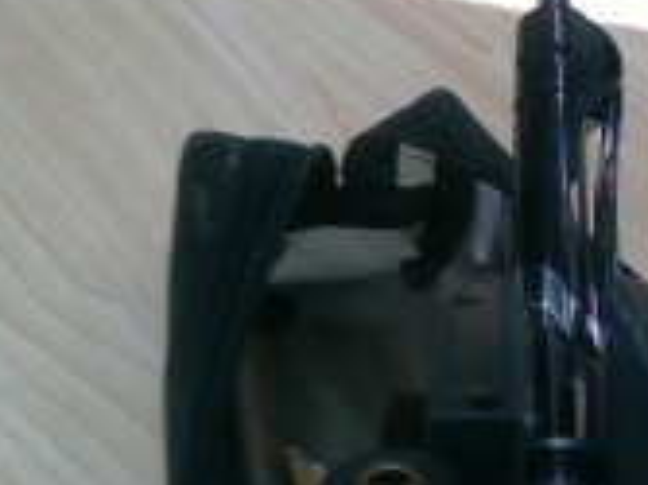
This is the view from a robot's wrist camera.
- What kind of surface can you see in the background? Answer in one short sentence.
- It is a light surface with a wood-grain pattern.
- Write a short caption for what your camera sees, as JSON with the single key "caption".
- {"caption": "A blurry close-up of dark, open-framed shapes and a shiny upright tube-like part against pale wood grain"}
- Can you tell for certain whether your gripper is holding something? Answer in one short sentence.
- No, the view is too dark and blurry to tell for certain whether I'm holding anything.
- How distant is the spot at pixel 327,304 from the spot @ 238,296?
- 3.4 in
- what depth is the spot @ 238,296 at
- 5.5 in
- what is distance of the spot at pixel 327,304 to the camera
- 8.9 in
